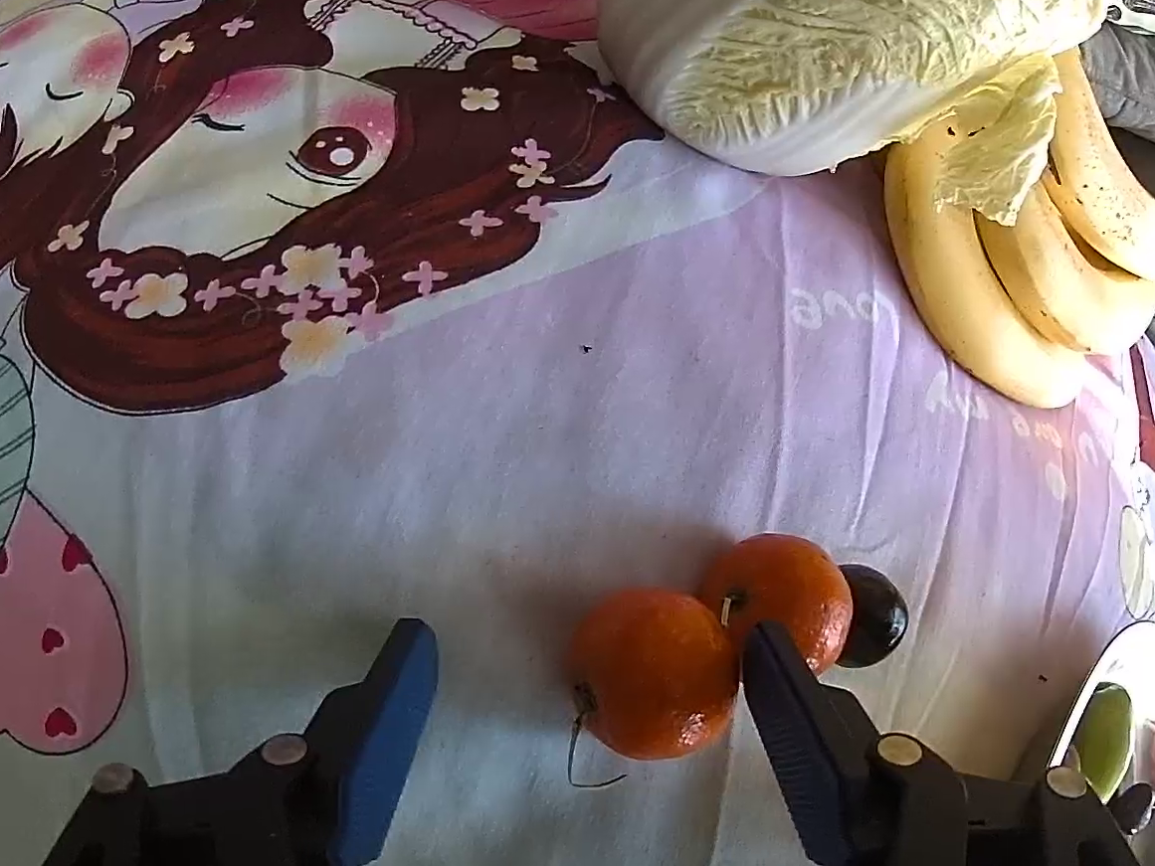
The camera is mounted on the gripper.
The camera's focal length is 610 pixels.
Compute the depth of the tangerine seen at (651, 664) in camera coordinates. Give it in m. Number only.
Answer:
0.110
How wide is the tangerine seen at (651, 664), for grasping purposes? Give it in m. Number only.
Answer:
0.034
